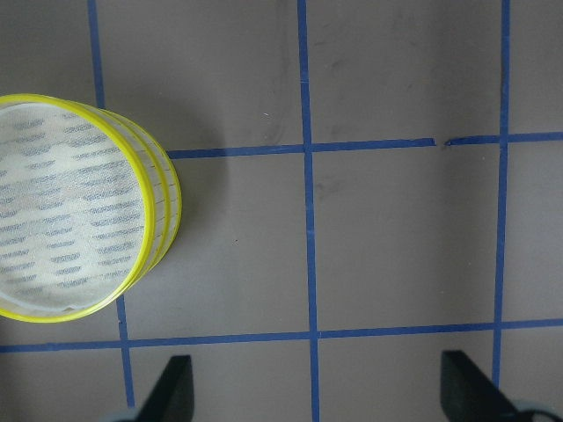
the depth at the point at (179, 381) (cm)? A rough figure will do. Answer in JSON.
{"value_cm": 13}
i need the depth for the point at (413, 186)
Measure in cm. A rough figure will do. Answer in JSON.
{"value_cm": 50}
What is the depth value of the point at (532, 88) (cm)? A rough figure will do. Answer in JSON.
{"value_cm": 48}
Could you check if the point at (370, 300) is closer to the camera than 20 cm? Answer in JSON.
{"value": false}
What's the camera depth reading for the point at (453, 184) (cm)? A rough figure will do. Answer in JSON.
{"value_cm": 50}
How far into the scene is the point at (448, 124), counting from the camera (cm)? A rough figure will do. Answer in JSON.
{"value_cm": 49}
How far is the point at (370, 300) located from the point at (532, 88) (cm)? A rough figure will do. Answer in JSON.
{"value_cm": 32}
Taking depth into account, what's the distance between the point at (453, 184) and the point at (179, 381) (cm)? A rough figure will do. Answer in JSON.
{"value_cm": 45}
